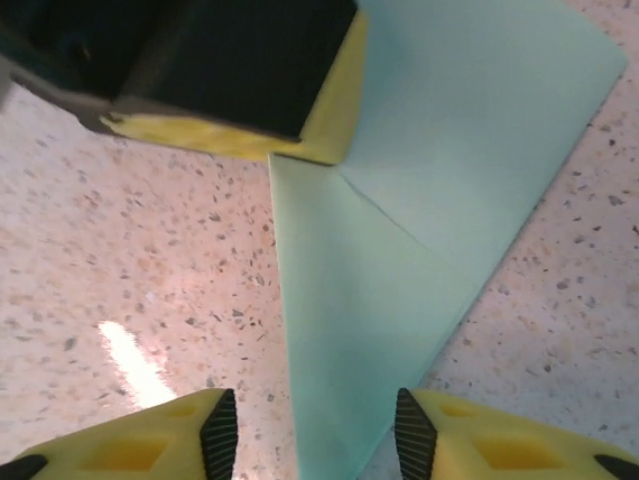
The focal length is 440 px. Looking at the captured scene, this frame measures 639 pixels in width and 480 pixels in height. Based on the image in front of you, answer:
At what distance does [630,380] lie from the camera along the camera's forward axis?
0.14 m

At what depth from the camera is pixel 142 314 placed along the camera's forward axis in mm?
162

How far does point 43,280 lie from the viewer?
172 mm

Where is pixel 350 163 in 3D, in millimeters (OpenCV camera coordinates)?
(11, -29, 164)

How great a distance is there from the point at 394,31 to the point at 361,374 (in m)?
0.13

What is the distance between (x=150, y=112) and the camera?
8.3cm

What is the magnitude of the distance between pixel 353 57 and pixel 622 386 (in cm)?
12.6

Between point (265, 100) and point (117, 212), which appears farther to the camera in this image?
point (117, 212)

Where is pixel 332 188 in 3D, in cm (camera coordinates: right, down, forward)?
(0.5, -1.9, 16.2)

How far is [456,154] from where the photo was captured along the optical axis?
161 millimetres

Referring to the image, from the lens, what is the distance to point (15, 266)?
0.575 feet

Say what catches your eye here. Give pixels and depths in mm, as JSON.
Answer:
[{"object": "paper", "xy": [419, 199], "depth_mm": 158}]

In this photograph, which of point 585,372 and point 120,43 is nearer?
point 120,43

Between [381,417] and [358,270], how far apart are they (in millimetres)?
49

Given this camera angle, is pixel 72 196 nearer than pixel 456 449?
No

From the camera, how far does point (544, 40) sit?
16.8 cm

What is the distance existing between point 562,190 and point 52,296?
0.19 meters

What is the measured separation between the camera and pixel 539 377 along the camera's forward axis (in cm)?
13.8
